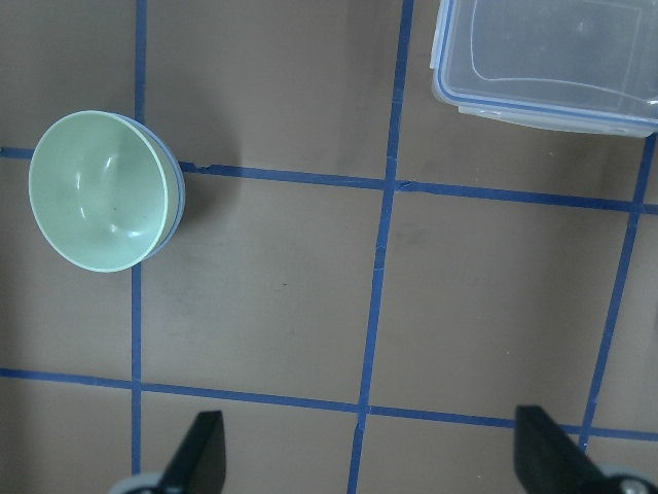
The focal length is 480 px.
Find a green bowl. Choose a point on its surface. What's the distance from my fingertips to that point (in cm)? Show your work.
Where the fingertips would meet: pixel (367, 422), depth: about 16.0 cm
Green bowl: pixel (98, 190), depth: about 47.1 cm
Forward = object depth - fingertip depth = 47.1 - 16.0 = 31.1 cm
Right of the fingertips: about -24.6 cm
Down from the fingertips: about -11.2 cm
Straight-line distance = sqrt(forward^2 + right^2 + down^2) = sqrt(31.1^2 + (-24.6)^2 + (-11.2)^2) = 41.2 cm
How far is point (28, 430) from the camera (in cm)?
53.1
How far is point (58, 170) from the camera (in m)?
0.43
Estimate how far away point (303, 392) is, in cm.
50.9
